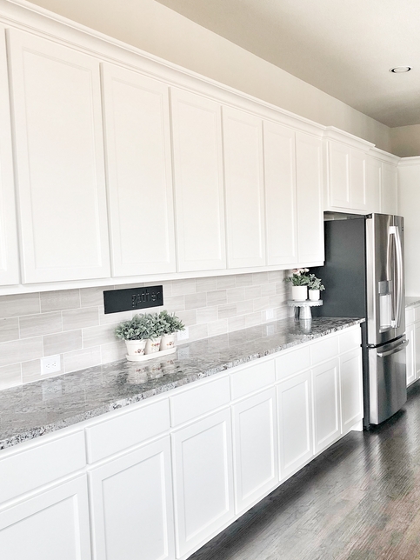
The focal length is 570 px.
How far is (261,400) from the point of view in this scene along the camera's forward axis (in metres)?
3.10

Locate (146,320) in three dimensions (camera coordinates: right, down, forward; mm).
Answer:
(-335, 215, 3037)

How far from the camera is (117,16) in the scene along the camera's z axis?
3.12m

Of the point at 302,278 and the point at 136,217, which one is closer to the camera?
the point at 136,217

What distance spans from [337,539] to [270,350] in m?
1.03

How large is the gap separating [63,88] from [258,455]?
206cm

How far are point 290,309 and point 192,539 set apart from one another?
2.40 metres

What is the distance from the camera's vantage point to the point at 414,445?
4.08 meters

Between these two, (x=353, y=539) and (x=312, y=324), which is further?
(x=312, y=324)

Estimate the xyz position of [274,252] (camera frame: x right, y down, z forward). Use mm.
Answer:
(432, -183, 3823)

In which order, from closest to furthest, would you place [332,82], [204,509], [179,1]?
[204,509], [179,1], [332,82]

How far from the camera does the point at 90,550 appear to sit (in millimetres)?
2062

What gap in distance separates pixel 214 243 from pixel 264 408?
0.96 meters

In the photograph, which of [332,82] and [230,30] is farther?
[332,82]

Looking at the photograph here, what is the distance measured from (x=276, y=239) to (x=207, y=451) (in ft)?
5.48

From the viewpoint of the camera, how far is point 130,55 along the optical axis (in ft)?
8.68

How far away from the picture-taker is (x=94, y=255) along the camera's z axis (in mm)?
2481

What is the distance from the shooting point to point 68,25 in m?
2.33

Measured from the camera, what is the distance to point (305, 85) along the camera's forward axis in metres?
4.99

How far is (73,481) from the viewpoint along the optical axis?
200 cm

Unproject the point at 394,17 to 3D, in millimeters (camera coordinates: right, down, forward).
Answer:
(1180, -1676, 3655)

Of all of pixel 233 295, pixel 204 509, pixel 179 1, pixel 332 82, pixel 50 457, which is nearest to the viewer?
pixel 50 457

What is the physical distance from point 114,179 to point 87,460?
1.21 m
